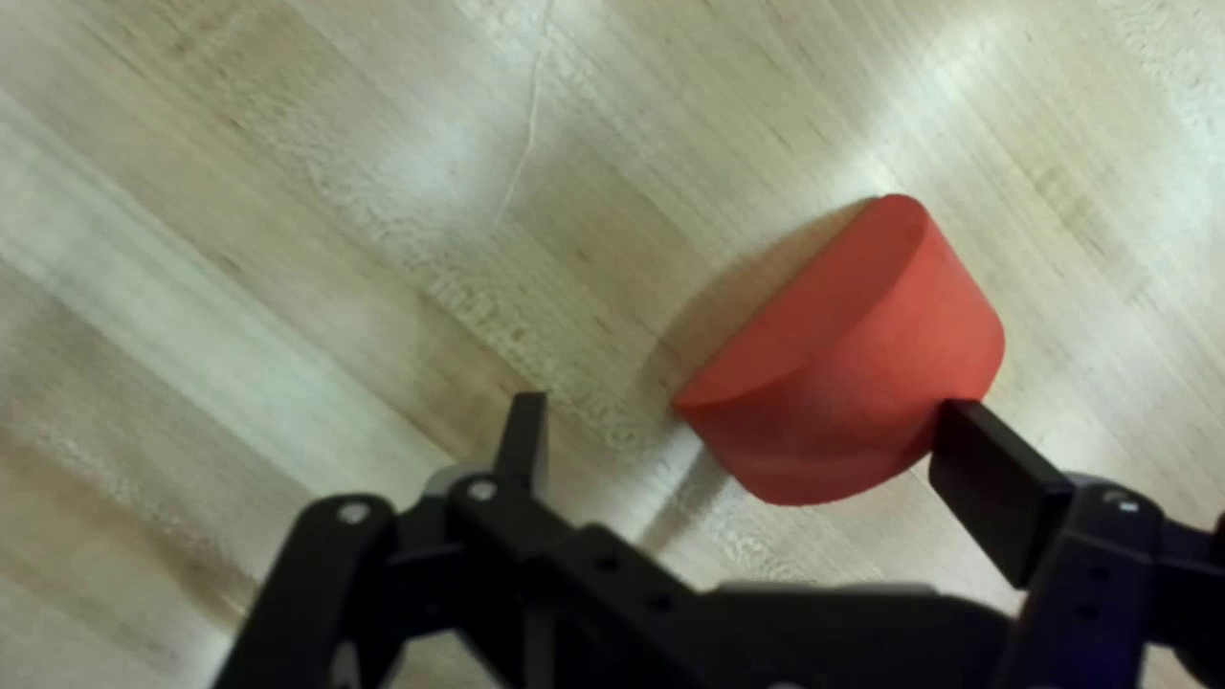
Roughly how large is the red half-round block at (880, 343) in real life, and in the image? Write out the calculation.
True size: about 7.2 cm
Opposite edges: (739, 481), (962, 264)
Size in pixels = sqrt((962 - 739)^2 + (481 - 264)^2) = 311 px
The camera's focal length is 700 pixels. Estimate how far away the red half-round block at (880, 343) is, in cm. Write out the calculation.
Depth = focal length * true size / size in pixels = 700 * 7.2 / 311 = 16.2 cm
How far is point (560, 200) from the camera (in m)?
0.176
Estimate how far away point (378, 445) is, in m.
0.175
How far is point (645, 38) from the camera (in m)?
0.175
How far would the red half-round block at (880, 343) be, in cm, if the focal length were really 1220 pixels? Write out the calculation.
Depth = focal length * true size / size in pixels = 1220 * 7.2 / 311 = 28.2 cm
